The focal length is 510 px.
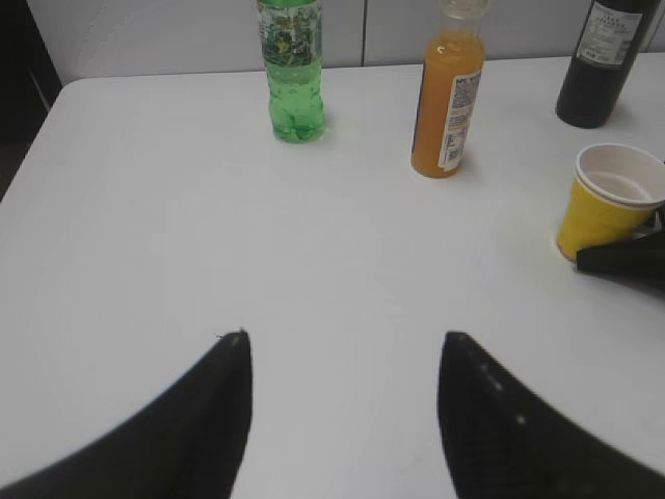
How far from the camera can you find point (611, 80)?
540mm

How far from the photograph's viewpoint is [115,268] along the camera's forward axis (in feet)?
1.399

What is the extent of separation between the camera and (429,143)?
0.492 metres

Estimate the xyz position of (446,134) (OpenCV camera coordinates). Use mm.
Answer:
(103, -93, 479)

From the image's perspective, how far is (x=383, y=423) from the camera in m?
0.341

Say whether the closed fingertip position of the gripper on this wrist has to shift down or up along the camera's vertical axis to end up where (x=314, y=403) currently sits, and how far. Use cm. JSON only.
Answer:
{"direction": "down", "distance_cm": 8.4}

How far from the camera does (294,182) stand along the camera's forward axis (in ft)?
1.671

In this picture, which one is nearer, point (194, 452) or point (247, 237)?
point (194, 452)

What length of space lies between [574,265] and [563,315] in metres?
0.056

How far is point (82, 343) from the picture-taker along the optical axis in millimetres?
378

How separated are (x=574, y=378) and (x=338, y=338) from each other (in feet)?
0.557

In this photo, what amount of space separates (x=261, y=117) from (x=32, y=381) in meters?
0.349

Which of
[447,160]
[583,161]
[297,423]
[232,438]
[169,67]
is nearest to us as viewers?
[232,438]

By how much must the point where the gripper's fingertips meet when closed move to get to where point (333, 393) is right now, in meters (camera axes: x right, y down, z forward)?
(-0.004, 0.078, 0.235)

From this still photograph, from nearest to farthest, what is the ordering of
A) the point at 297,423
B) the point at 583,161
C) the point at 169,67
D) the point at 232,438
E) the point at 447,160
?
the point at 232,438, the point at 297,423, the point at 583,161, the point at 447,160, the point at 169,67

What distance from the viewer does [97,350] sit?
375mm

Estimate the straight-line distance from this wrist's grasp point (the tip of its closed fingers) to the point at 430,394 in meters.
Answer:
0.257

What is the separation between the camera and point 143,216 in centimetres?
46.9

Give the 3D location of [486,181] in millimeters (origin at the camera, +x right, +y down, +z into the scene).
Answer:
(153, -53, 518)

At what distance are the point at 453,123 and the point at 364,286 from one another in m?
0.175

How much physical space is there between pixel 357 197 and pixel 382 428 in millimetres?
229

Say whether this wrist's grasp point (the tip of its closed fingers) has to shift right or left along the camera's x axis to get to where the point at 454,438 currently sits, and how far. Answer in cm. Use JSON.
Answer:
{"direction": "right", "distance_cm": 2.2}

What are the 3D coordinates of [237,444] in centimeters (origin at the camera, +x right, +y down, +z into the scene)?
(-2.0, 4.4, 10.6)

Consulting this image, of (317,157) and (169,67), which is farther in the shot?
(169,67)

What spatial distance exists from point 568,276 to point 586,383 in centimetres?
9.9

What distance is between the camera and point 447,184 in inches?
20.18

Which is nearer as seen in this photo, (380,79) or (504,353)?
(504,353)
